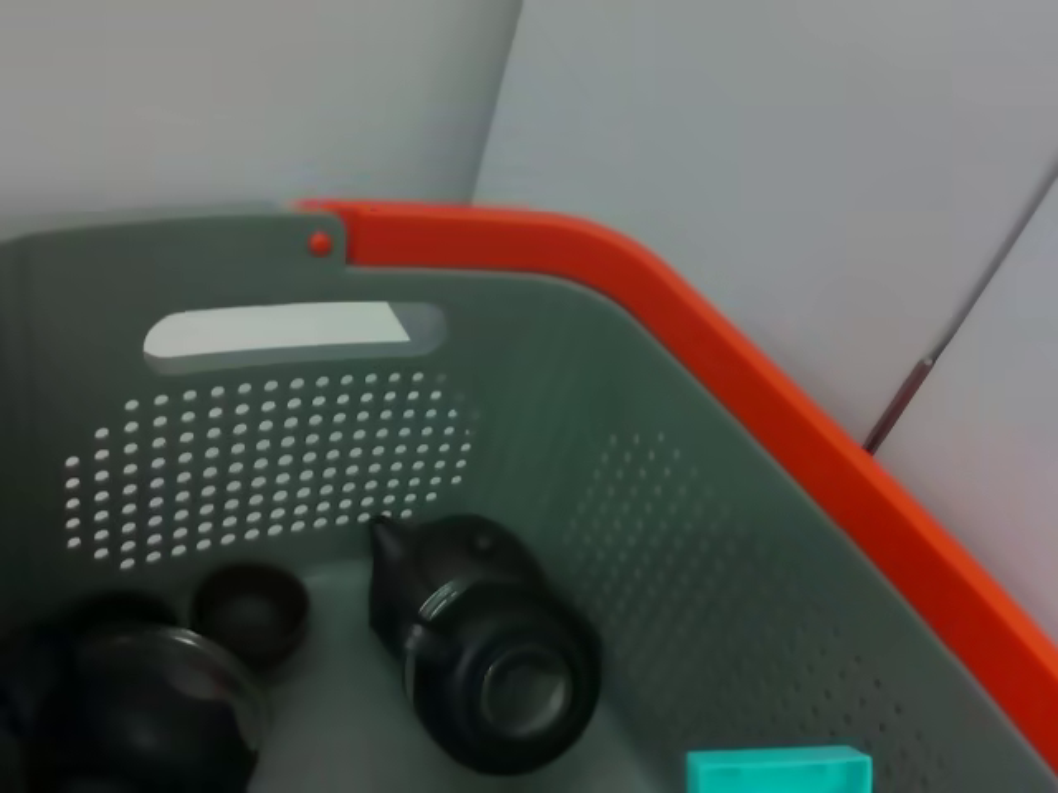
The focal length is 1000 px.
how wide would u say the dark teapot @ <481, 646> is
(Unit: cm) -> The width across the dark teapot @ <481, 646> works out to 6.8 cm.
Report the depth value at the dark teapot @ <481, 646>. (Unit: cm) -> In camera coordinates, the dark teapot @ <481, 646> has a depth of 38.4 cm.
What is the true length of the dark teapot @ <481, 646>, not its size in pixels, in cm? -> The overall length of the dark teapot @ <481, 646> works out to 11.6 cm.
